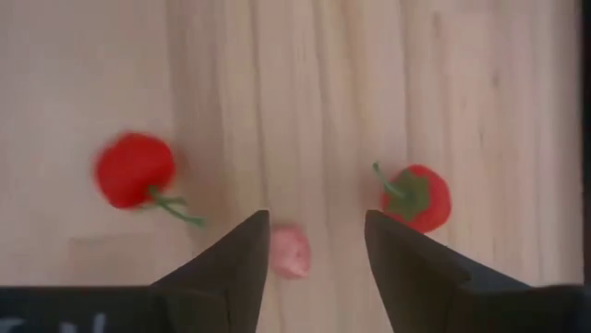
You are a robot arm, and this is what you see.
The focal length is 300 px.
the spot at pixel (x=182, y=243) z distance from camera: 18.0 cm.
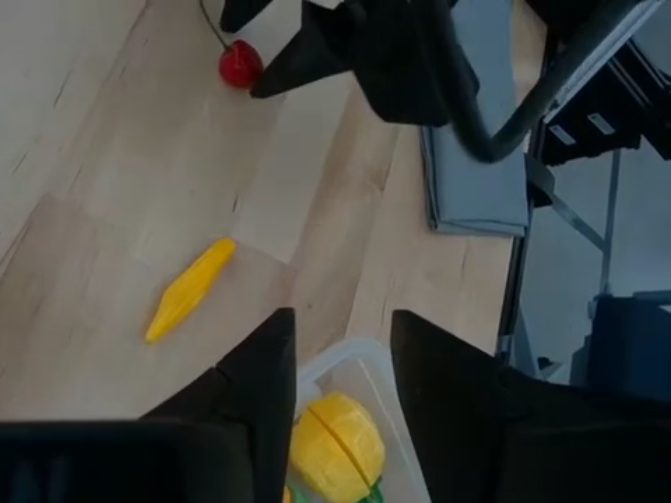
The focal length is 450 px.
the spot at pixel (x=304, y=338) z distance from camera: 27.1 cm.
